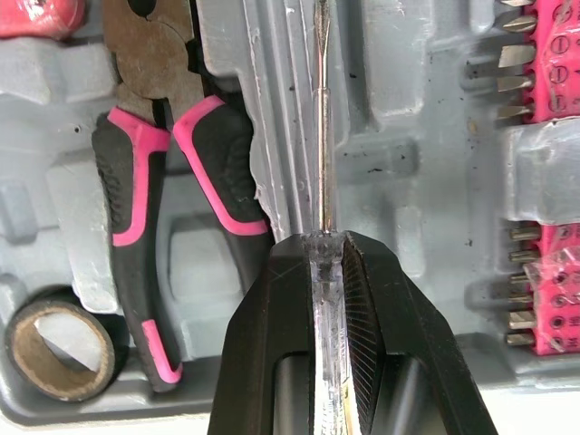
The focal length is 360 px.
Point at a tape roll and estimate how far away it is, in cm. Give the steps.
Pixel: (61, 381)
Opposite edges: (8, 325), (119, 370)
Size in pixels = sqrt((119 - 8)^2 + (370 - 325)^2) = 120 px
Actual size ≈ 4.4 cm
Depth = focal length * actual size / size in pixels = 360 * 4.4 / 120 = 13.2 cm
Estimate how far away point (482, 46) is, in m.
0.105
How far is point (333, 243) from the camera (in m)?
0.098
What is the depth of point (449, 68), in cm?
10.8
